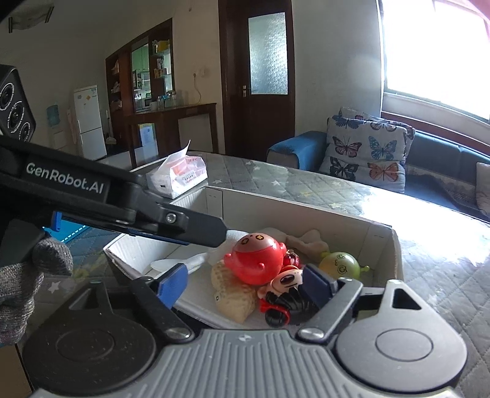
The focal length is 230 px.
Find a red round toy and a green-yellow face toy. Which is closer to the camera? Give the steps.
Red round toy: pixel (255, 262), depth ≈ 19.3 cm
Green-yellow face toy: pixel (338, 263), depth ≈ 21.4 cm
Depths: 19.3 < 21.4
Closer: red round toy
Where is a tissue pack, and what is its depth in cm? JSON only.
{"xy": [177, 174], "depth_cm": 47.3}
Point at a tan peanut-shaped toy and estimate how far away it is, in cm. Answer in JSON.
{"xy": [232, 295], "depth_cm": 20.5}
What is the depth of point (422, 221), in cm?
35.8
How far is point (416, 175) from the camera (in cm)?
135.9
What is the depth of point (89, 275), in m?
0.270
